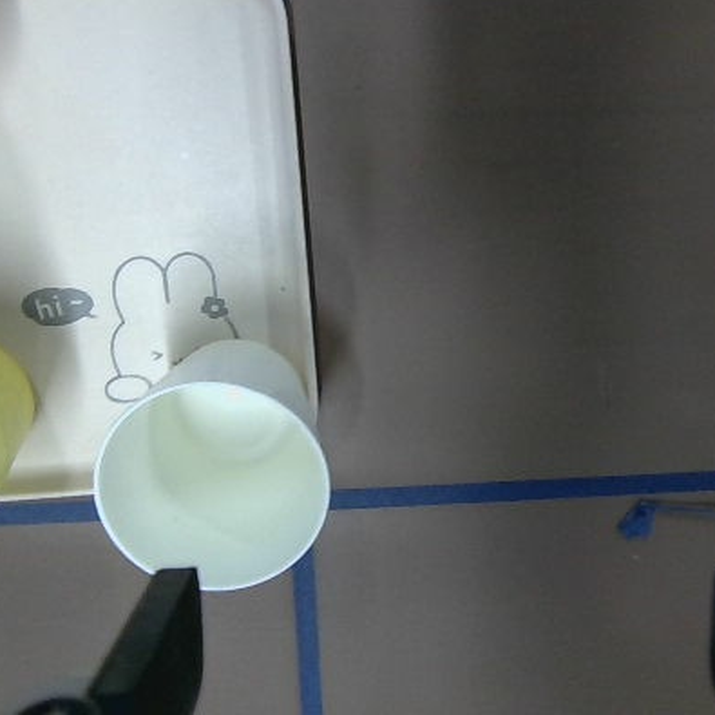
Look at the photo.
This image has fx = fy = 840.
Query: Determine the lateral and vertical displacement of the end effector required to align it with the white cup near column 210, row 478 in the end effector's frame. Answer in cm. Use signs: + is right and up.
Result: -8.6, -3.6
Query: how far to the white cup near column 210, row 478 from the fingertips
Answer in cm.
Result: 18.6
